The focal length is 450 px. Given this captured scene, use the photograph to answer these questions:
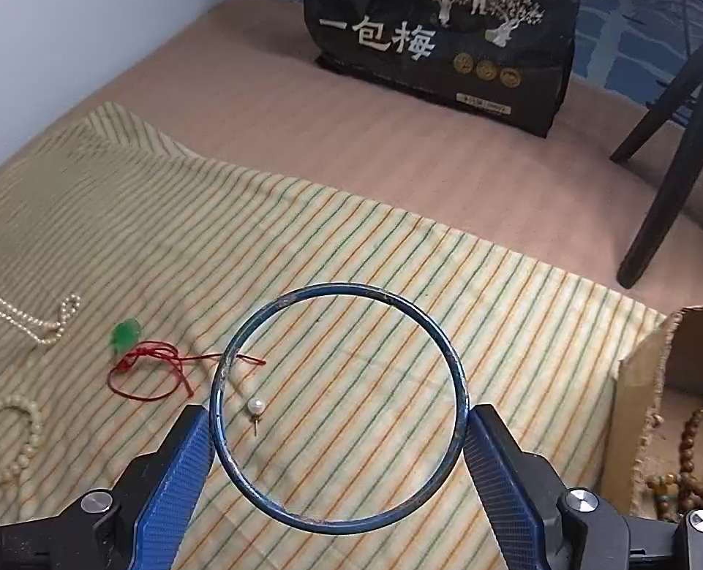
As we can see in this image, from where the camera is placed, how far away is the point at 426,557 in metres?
0.166

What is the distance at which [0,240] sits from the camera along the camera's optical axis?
0.290m

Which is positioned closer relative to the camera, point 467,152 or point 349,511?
point 349,511

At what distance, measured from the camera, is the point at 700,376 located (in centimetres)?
18.0

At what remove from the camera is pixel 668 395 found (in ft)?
0.624

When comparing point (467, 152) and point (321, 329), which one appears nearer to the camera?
point (321, 329)

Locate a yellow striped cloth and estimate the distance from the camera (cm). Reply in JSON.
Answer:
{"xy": [348, 262], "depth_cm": 25.9}

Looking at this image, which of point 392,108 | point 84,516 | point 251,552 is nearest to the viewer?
point 84,516

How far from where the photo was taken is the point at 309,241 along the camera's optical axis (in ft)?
0.884

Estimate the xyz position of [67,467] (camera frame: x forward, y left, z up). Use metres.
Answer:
(0.193, 0.152, -0.098)

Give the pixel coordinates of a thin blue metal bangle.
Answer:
(340,522)

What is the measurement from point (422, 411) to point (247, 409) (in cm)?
8.5

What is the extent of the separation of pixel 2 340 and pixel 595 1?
934mm

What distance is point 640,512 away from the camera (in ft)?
0.512

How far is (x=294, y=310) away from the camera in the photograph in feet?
0.799

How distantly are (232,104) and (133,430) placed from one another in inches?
11.34

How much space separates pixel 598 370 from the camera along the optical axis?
21.2cm

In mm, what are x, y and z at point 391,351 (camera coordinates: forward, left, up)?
(226, -20, -34)

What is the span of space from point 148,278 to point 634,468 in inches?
10.68
